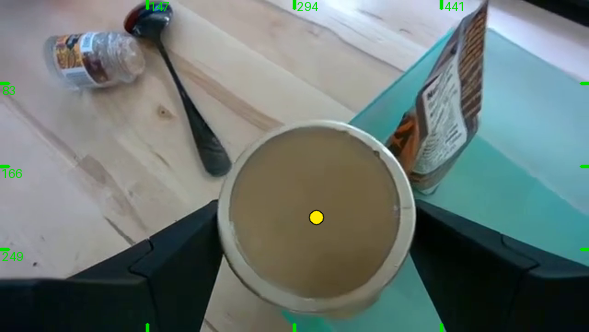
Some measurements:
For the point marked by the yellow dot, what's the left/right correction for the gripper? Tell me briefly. 4 mm to the left.
